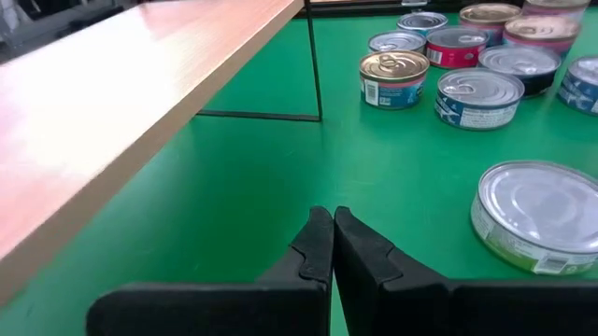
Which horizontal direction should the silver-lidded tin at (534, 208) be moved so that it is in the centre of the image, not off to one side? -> left
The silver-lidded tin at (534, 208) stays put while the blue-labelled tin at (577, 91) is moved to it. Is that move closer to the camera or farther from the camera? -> closer
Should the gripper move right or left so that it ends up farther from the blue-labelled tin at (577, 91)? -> left
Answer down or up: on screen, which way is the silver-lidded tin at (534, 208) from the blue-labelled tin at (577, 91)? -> down
